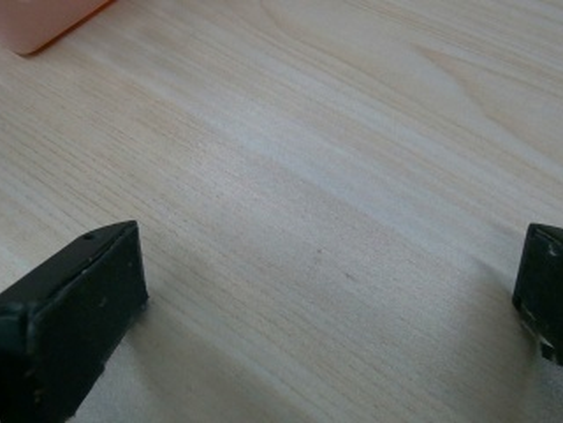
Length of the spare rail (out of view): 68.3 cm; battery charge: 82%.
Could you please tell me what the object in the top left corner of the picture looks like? It is a smooth, pinkish-orange object with a rounded corner, only partly in view.
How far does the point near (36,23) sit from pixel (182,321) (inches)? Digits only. 4.9
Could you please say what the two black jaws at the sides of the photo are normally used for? Gripping and picking up objects.
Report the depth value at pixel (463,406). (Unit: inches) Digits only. 3.5
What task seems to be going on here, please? An open gripper is held over a wood-grain surface with nothing between its jaws, so the exact task isn't clear.
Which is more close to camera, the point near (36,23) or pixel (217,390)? pixel (217,390)
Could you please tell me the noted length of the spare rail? 68.3 cm
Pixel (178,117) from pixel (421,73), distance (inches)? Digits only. 3.5
